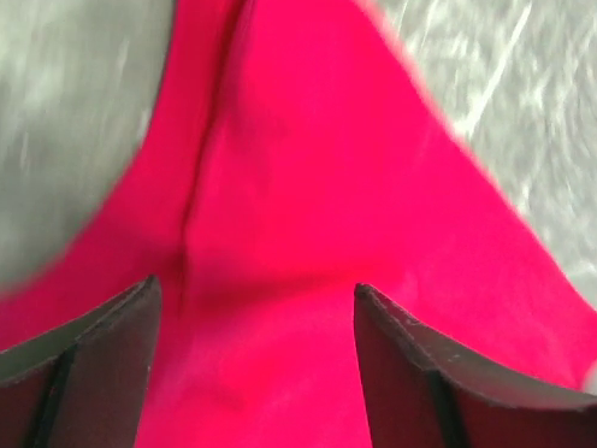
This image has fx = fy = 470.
sensor-to-point at <584, 296> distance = 56.0 centimetres.
sensor-to-point at <396, 298> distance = 31.5 centimetres.
the point at <118, 406> observed depth = 10.7 centimetres.
range to the point at <23, 375> = 7.1 centimetres.
measured depth of the point at <217, 353> = 23.6 centimetres.
relative depth the point at <300, 389> wrt the point at <282, 237> = 4.8 centimetres.
